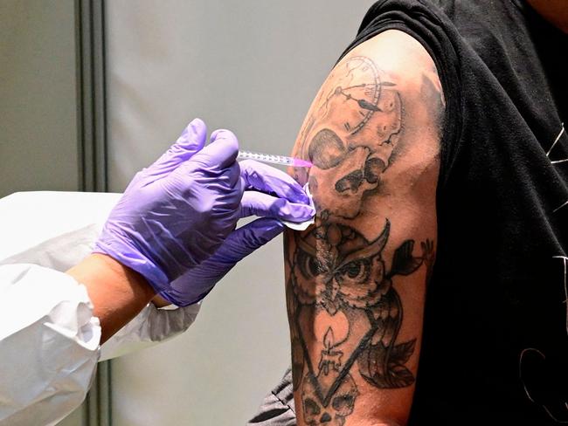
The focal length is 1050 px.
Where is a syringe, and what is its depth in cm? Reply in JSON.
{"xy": [273, 159], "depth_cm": 91.8}
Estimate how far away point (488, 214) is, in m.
0.83
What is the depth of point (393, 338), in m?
0.81
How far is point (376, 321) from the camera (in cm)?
80.4
